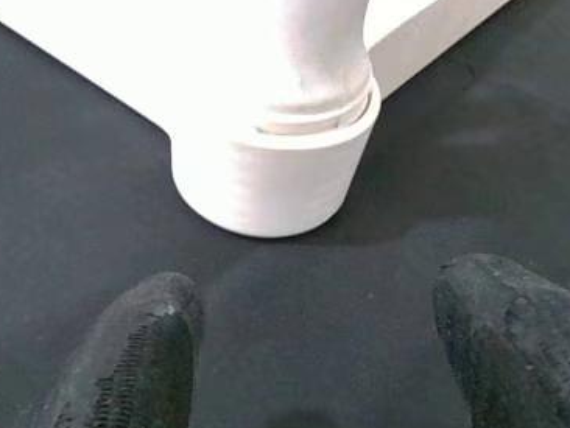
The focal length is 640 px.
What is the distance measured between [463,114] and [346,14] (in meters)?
0.13

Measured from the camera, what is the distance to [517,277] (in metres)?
0.09

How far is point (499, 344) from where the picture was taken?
0.08m

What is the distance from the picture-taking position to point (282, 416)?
0.16 m

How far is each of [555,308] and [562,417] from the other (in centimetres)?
1.5

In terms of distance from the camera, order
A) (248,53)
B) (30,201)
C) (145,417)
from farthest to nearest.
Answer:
(30,201) > (248,53) > (145,417)

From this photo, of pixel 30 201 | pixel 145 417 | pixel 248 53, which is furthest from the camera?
pixel 30 201

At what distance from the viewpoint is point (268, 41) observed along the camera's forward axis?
0.490 feet

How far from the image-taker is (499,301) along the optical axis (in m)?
0.08

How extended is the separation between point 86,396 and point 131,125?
0.17 metres

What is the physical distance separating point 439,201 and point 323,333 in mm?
74

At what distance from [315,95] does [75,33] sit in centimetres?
12.2

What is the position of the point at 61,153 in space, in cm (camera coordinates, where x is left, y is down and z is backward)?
(7.4, -2.0, -21.1)

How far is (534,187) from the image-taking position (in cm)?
23.8

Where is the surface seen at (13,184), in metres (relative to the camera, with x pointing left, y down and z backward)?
(0.086, -0.009, -0.199)

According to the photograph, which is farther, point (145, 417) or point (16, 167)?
point (16, 167)

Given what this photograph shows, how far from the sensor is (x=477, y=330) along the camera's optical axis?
84 millimetres

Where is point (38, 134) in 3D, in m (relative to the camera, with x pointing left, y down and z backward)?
(0.084, -0.027, -0.215)

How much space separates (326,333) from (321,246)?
3.2 cm

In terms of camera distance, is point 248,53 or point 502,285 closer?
point 502,285

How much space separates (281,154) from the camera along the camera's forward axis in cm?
16.6

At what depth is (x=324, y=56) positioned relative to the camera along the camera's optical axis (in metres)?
0.15

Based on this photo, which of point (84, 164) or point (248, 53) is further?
point (84, 164)
